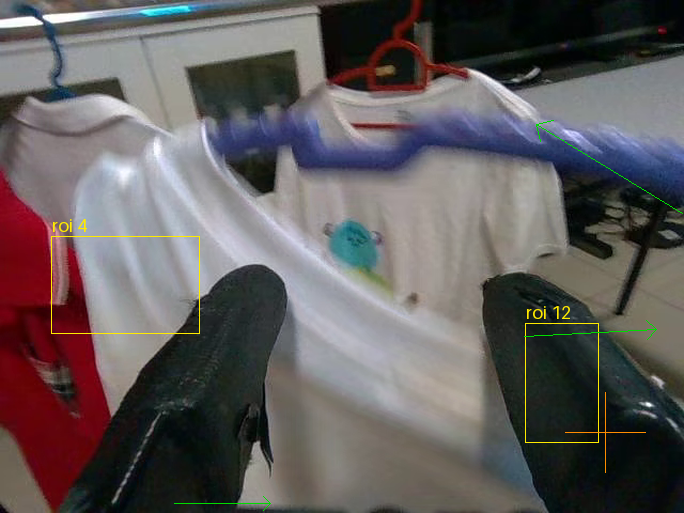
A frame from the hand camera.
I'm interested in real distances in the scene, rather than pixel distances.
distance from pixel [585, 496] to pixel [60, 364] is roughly fifty-one centimetres
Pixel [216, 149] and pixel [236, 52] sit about eighty-five centimetres from each other.
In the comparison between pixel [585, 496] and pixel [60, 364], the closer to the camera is pixel [585, 496].
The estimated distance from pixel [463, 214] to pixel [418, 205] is seven centimetres.
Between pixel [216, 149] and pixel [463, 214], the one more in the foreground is pixel [216, 149].
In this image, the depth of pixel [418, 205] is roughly sixty-four centimetres.
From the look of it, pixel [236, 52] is eighty-nine centimetres from the camera.
